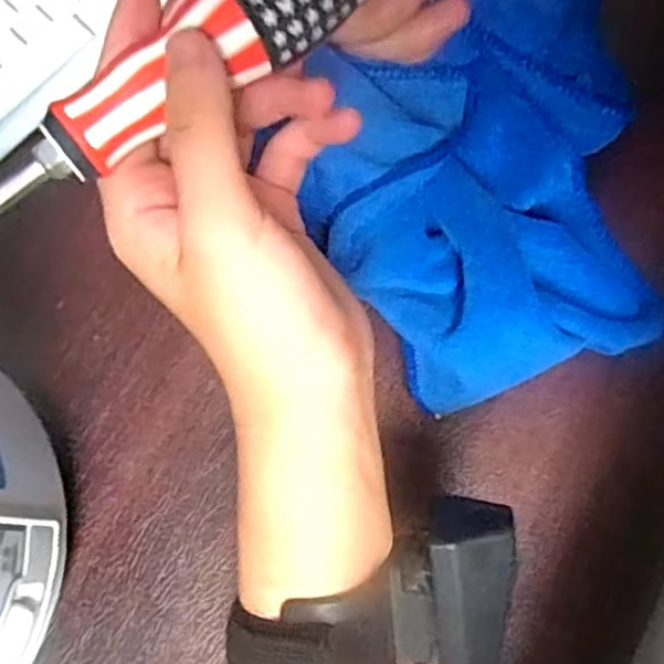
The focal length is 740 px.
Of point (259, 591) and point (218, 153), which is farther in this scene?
point (259, 591)

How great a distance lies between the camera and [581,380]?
1.146ft

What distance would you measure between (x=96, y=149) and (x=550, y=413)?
236mm

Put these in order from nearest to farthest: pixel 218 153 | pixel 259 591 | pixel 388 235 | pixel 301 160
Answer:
1. pixel 218 153
2. pixel 259 591
3. pixel 301 160
4. pixel 388 235

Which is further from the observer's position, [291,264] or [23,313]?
[23,313]

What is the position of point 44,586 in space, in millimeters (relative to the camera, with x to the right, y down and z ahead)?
(-115, 102, 297)

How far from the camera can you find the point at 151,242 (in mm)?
224

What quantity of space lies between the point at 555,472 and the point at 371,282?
0.12m

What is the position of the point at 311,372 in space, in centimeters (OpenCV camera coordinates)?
(-0.6, 1.2, 22.0)

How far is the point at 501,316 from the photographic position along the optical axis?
331 mm

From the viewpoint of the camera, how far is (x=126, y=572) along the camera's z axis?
0.34 m

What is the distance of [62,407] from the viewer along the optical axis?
0.37 meters

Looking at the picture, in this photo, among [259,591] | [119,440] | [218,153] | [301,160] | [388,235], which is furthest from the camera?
[119,440]

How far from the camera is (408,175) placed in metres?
0.33

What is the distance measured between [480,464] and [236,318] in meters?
0.18

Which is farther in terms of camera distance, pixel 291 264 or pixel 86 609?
pixel 86 609

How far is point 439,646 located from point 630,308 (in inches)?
7.24

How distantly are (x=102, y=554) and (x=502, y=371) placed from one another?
20.4 centimetres

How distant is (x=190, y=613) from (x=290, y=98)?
0.23m

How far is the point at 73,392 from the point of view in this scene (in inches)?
14.60

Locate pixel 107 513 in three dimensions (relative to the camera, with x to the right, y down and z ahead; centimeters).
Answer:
(-10.6, 8.7, 35.4)

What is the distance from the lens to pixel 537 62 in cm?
37.8

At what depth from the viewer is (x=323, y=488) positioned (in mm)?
227
